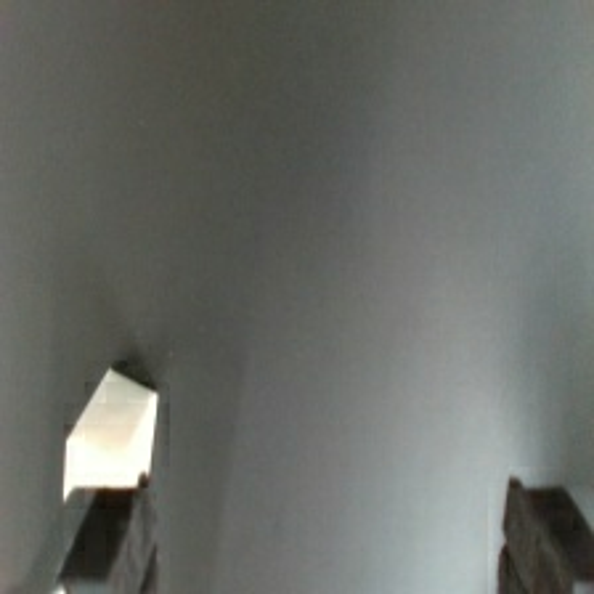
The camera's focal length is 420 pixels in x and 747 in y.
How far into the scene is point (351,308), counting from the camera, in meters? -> 0.161 m.
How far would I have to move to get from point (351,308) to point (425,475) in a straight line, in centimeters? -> Close to 5.2 cm.
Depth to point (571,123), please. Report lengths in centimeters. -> Maybe 14.3 cm.
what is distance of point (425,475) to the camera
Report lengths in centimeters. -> I'd estimate 17.4 cm.
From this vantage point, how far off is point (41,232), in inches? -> I'd estimate 6.4 in.
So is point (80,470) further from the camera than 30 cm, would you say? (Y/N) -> N
